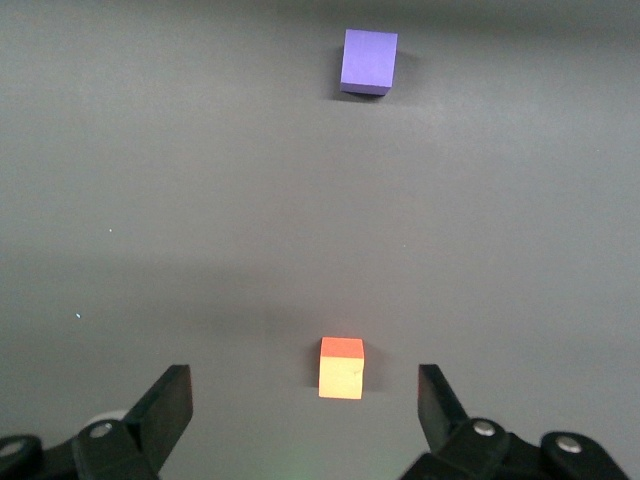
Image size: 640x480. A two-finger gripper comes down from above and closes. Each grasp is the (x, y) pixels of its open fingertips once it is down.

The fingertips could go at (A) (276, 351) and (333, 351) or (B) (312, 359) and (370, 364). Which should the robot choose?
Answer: B

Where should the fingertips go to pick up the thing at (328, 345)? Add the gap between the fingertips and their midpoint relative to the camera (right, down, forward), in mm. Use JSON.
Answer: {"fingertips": [[313, 364], [368, 368]], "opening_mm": 79, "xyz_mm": [26, 182, 561]}

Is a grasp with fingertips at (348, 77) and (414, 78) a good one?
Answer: No

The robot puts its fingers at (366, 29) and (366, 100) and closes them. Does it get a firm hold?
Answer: Yes

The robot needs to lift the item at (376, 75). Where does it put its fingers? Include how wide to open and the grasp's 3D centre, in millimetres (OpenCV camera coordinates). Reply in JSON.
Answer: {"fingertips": [[334, 61], [400, 68]], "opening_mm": 81, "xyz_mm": [55, -217, 474]}

